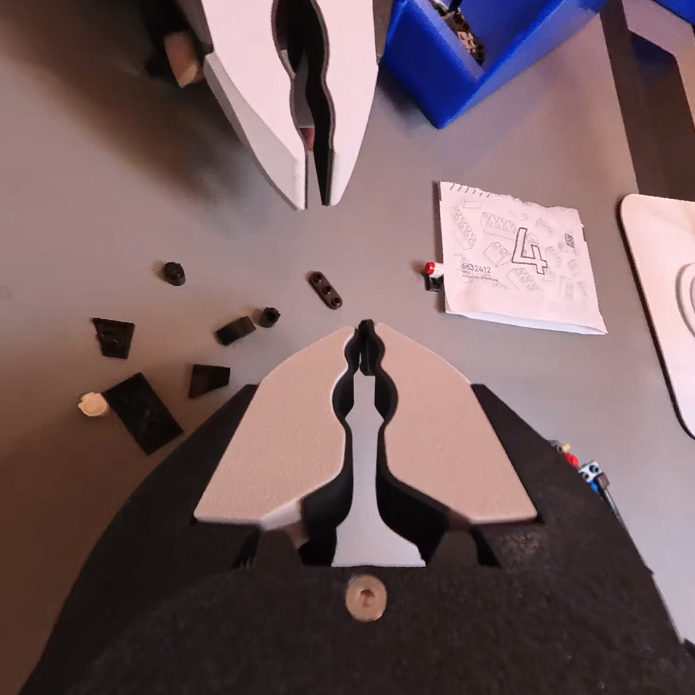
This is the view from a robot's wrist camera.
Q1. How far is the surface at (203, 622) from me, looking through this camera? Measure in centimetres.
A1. 4.8cm

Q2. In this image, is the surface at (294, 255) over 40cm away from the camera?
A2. No

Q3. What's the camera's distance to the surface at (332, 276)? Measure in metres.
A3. 0.201m

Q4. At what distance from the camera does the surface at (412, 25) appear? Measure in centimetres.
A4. 20.5cm

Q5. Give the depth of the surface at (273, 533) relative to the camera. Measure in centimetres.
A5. 6.1cm

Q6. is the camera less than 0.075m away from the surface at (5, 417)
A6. No

